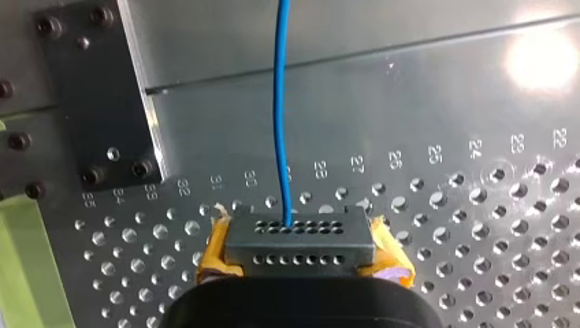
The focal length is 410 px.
**Checking: how far is the spot at pixel (565, 115) from my camera right now? Reply in plain English.**
Looks like 202 mm.

**Give an estimate of the distance between the spot at pixel (354, 170) and the spot at pixel (36, 193). Reply in plain English.**
It's about 189 mm.

**Could you tell me how far apart the spot at pixel (385, 100) and the spot at pixel (209, 230) really are? Reply in plain English.**
Somewhere around 123 mm.

**What's the distance to the spot at pixel (354, 170) from the camera position? Reply in plain English.**
The camera is 222 mm from the spot at pixel (354, 170).

**Distance of the spot at pixel (565, 115) relative to the spot at pixel (413, 159)? Reply in plain English.**
Close to 74 mm.

**Compare the depth of the spot at pixel (36, 193) and the spot at pixel (385, 100); which is closer to the camera? Reply in plain English.**
The nearer one is the spot at pixel (385, 100).

